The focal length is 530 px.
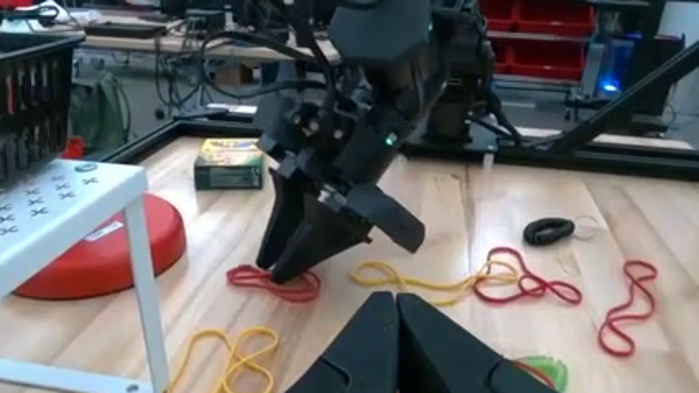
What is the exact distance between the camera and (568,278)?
0.43m

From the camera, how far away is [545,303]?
0.40 m

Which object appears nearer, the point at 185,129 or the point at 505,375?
the point at 505,375

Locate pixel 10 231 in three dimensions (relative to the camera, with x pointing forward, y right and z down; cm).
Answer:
(18.5, -11.9, 1.2)

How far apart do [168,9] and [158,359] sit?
3.25 meters

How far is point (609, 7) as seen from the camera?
3.50 m

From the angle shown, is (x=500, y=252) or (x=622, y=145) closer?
(x=500, y=252)

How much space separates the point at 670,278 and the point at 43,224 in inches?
17.78

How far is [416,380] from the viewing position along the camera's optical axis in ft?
0.26

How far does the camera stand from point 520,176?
25.31 inches

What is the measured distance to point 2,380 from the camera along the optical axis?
0.30 metres

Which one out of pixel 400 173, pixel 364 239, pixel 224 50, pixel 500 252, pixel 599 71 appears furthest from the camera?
pixel 599 71

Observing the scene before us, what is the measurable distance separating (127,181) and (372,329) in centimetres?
18.4

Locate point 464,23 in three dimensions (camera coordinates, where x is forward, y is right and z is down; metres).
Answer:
(0.392, 0.083, -0.124)

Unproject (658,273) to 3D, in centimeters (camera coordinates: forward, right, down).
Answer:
(44.2, 26.0, 6.5)

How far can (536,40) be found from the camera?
3.77 m

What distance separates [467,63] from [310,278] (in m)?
0.34

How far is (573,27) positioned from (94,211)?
4044 millimetres

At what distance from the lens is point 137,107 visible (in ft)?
11.59

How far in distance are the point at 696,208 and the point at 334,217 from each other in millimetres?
430

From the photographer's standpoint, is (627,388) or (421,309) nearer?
(421,309)

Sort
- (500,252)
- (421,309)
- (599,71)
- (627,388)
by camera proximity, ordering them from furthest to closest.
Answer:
(599,71)
(500,252)
(627,388)
(421,309)

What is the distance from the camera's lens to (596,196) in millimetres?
591
